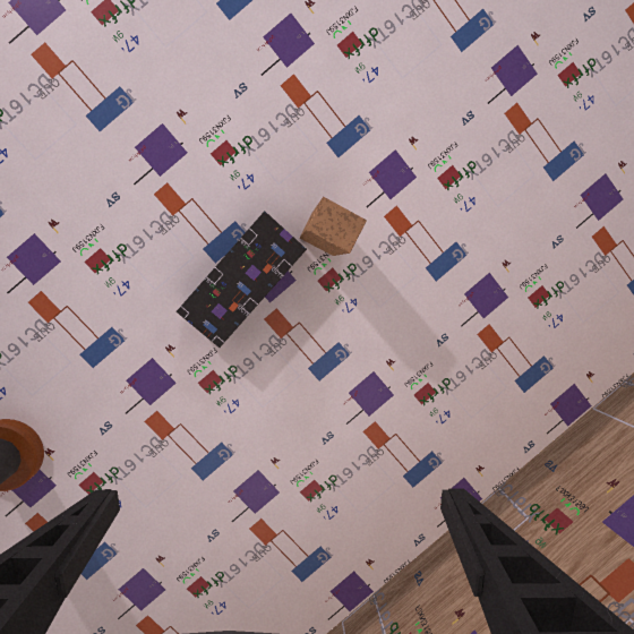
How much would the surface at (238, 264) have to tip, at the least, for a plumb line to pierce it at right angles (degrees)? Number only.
0
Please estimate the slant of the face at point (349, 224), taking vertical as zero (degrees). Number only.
90
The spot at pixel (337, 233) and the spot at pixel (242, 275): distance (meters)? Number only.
0.138
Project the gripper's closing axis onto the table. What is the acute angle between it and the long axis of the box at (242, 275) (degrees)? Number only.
48
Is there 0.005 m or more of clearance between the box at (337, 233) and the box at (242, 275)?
yep
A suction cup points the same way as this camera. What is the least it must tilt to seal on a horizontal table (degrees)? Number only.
8
